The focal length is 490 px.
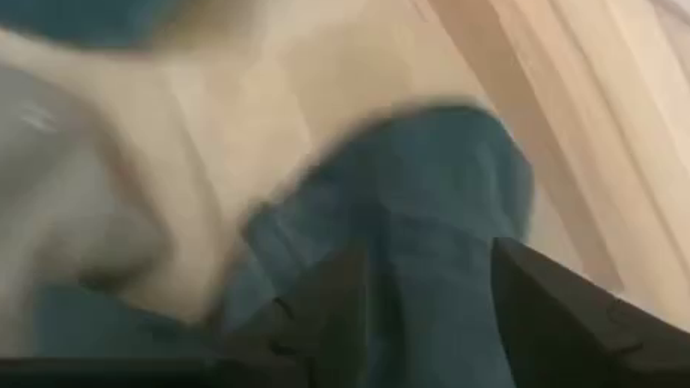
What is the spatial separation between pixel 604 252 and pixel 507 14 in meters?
0.112

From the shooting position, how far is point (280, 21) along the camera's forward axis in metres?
0.208

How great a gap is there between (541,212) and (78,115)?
0.656 feet

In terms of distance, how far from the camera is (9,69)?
215 millimetres

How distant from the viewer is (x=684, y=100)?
197mm

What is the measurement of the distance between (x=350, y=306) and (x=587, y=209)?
0.157 meters

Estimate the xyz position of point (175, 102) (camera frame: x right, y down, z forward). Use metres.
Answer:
(-0.071, -0.039, 0.210)

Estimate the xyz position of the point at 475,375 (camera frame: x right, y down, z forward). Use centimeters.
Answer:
(5.4, 7.4, 19.7)

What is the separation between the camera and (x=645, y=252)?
197 millimetres

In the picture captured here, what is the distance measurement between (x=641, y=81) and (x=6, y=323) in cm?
28.6

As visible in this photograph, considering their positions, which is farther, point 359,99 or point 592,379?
point 359,99

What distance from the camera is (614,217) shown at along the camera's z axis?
198mm

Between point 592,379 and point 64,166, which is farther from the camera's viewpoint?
point 64,166

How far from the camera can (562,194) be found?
0.200 meters

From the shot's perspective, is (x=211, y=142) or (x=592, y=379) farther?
(x=211, y=142)

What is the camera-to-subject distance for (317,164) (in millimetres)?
206

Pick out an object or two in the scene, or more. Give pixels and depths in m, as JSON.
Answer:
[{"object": "cloth", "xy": [427, 226], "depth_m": 0.197}]

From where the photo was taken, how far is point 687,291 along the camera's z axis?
0.641 ft
